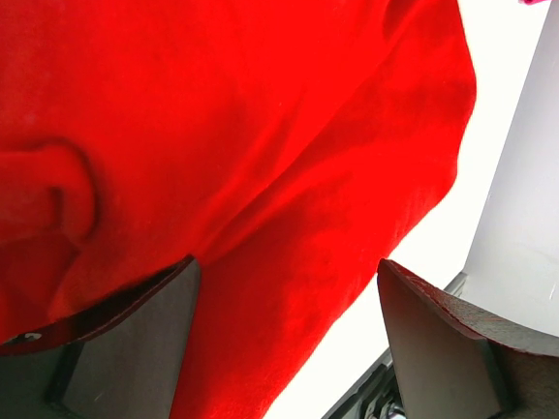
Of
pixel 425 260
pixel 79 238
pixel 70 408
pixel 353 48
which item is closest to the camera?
pixel 70 408

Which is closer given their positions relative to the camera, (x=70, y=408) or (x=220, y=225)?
(x=70, y=408)

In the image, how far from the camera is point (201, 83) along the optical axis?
5.55 inches

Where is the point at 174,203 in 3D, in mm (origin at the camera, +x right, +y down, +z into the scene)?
(-39, -2, 142)

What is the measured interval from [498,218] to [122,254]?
0.70 m

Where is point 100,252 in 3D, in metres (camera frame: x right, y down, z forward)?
(-0.059, 0.014, 0.126)

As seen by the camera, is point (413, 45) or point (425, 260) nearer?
point (413, 45)

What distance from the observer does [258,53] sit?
0.16 m

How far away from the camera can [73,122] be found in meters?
0.12

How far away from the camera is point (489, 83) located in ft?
1.35

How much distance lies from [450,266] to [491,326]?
542 mm

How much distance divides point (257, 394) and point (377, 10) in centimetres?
19.7

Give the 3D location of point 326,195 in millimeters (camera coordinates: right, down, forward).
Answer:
(26, -7, 204)

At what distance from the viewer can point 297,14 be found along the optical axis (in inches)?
6.49

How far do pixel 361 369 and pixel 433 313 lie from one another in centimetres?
34.8

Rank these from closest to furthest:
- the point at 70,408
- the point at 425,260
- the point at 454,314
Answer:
the point at 70,408, the point at 454,314, the point at 425,260

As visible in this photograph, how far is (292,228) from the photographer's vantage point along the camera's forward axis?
0.615ft

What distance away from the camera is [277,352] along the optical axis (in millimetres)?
172

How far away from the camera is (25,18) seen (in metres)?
0.10

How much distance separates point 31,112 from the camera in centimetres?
10.8

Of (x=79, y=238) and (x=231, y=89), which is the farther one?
(x=231, y=89)

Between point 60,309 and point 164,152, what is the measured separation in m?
0.06

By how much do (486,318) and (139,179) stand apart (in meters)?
0.11
